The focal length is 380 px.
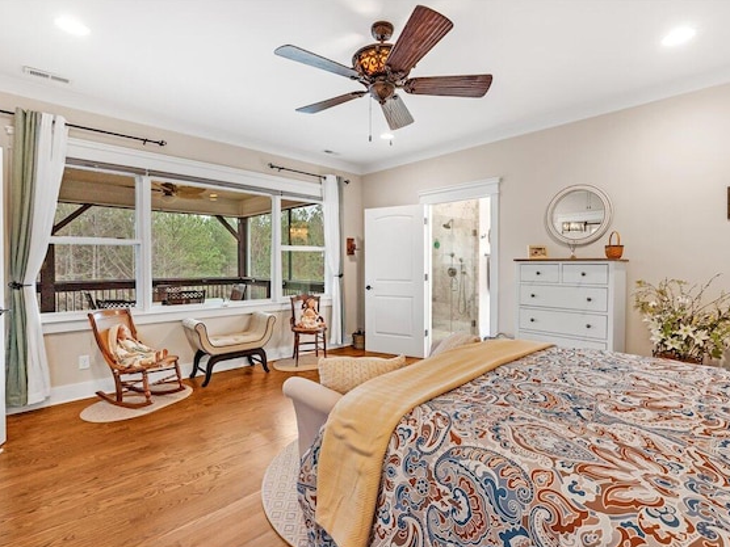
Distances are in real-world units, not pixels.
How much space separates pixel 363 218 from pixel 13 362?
4139 millimetres

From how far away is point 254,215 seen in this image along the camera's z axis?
4.91 m

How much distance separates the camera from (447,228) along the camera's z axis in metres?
5.58

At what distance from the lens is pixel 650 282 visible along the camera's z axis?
3181 mm

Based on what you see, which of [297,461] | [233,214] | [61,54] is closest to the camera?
[297,461]

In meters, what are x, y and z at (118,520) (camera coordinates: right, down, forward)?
(-1.15, 1.16, 1.80)

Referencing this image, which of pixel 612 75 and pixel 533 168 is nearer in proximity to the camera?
pixel 612 75

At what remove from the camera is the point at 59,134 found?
10.7 ft

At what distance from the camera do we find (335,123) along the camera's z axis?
156 inches

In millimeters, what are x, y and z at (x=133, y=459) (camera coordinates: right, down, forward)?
(-1417, 1145, 2352)

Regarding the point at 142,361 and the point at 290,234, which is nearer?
the point at 142,361

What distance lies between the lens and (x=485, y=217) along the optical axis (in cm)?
571

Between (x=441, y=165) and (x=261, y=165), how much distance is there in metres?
2.24

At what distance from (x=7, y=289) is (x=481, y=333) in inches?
214

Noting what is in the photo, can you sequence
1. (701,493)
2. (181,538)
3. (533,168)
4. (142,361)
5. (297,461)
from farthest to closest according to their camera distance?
1. (533,168)
2. (142,361)
3. (297,461)
4. (181,538)
5. (701,493)

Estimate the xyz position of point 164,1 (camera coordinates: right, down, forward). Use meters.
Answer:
(-1.12, -1.53, 2.15)

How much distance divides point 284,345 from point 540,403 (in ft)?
13.2

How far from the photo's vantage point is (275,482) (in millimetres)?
2085

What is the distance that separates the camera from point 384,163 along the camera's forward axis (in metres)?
5.36

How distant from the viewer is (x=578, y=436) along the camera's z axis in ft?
3.28

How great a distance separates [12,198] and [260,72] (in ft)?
7.28

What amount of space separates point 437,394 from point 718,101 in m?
3.41

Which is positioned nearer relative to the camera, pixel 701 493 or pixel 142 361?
pixel 701 493
